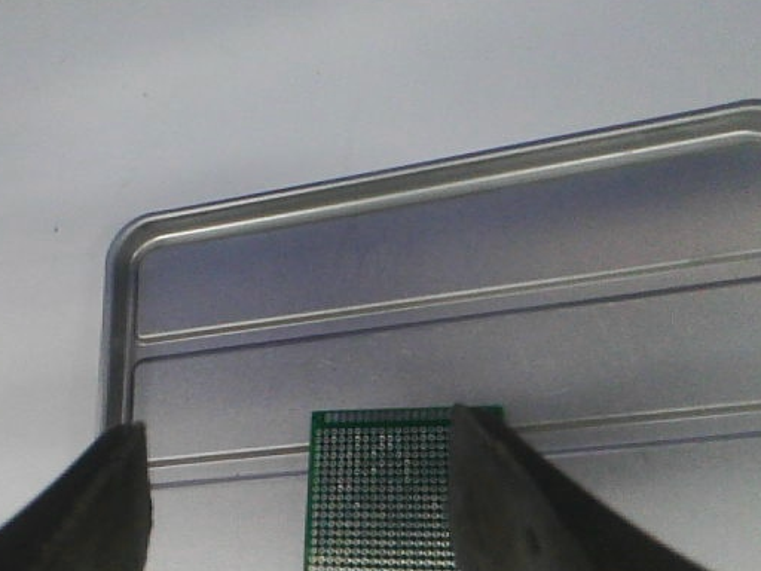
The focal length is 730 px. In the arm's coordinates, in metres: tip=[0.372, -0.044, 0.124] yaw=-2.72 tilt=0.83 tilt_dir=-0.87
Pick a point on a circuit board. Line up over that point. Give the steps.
Circuit board: pixel (390, 528)
Where the gripper would land: (407, 530)
Offset right in the picture ≈ -0.005 m
Offset up in the picture ≈ 0.000 m
Picture right, in the arm's axes = (cos(yaw), sin(yaw)) = (cos(-2.72), sin(-2.72)) = (-0.912, -0.409)
Picture up, in the arm's axes = (-sin(yaw), cos(yaw)) = (0.409, -0.912)
Move = offset right · picture right + offset up · picture up = -0.005 · (-0.912, -0.409) + 0.000 · (0.409, -0.912) = (0.005, 0.002) m
New position = tip + move = (0.372, -0.044) + (0.005, 0.002) = (0.377, -0.042) m
Distance to move = √(0.005² + 0.002²) = 0.005 m
Lined up already (within 0.02 m)? 0.005 < 0.02, so yes
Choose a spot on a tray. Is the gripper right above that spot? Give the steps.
Tray: pixel (259, 252)
Where the gripper would land: (407, 530)
Offset right in the picture ≈ -0.044 m
Offset up in the picture ≈ 0.097 m
Picture right, in the arm's axes = (cos(yaw), sin(yaw)) = (cos(-2.72), sin(-2.72)) = (-0.912, -0.409)
Picture up, in the arm's axes = (-sin(yaw), cos(yaw)) = (0.409, -0.912)
Move = offset right · picture right + offset up · picture up = -0.044 · (-0.912, -0.409) + 0.097 · (0.409, -0.912) = (0.080, -0.070) m
New position = tip + move = (0.372, -0.044) + (0.080, -0.070) = (0.452, -0.114) m
Distance to move = √(0.080² + (-0.070)²) = 0.106 m
Lined up (within 0.02 m)? 0.106 ≥ 0.02, so no
